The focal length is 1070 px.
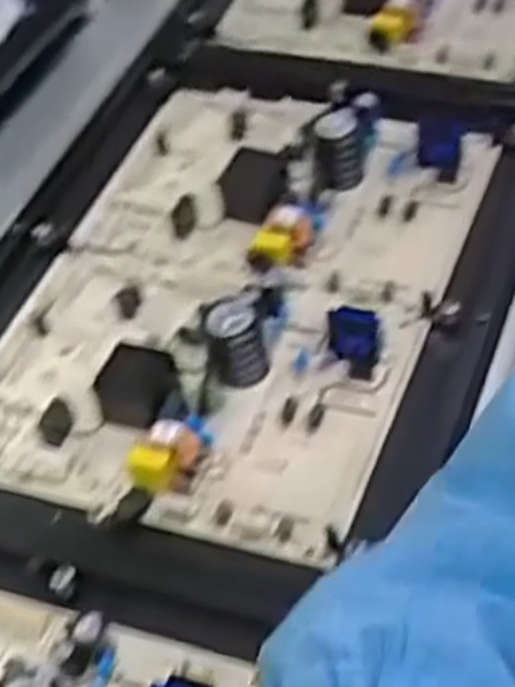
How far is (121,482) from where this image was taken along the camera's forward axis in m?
0.469

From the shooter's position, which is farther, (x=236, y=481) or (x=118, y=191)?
(x=118, y=191)

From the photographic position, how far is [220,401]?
50.0 cm

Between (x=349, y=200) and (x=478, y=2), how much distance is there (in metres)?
0.194

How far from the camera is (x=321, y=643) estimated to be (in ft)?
0.884

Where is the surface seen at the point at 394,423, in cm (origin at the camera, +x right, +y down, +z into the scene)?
(6.2, 3.6, 48.4)

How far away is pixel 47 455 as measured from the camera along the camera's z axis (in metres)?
0.483

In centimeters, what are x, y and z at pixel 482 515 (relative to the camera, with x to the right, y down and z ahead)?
(6.4, 4.9, 30.0)

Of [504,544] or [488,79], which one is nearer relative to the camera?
[504,544]

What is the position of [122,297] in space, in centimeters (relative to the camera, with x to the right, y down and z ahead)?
(-6.6, -2.2, 54.5)

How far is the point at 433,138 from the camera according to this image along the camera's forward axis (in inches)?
23.75

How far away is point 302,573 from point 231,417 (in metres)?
0.098

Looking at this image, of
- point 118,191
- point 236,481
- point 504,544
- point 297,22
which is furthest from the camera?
point 297,22

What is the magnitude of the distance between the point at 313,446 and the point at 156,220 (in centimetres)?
17.9

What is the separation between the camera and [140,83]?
66.3 cm

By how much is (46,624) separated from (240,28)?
432 millimetres

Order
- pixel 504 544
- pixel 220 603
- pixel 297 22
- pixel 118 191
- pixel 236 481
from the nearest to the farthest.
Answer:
pixel 504 544
pixel 220 603
pixel 236 481
pixel 118 191
pixel 297 22

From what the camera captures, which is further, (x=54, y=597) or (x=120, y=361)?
(x=120, y=361)

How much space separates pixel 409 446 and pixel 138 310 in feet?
0.521

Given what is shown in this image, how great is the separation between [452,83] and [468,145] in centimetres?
6.1

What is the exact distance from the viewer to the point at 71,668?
1.357 feet

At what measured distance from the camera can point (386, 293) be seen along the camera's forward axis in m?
0.530

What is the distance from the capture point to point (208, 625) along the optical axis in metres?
0.414
